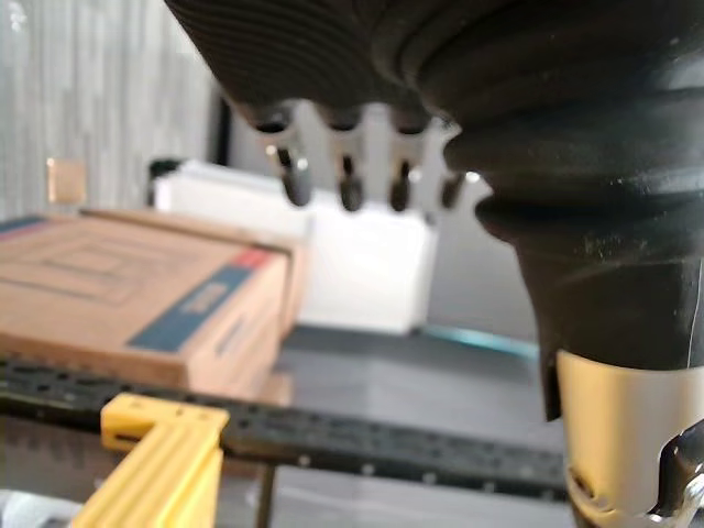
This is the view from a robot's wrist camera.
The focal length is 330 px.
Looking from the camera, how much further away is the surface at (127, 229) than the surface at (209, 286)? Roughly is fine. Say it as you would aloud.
Sixteen centimetres
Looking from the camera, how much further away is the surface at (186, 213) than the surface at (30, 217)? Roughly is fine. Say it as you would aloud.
Forty-one centimetres
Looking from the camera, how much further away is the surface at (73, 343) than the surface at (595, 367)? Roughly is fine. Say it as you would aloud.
Thirty-six centimetres
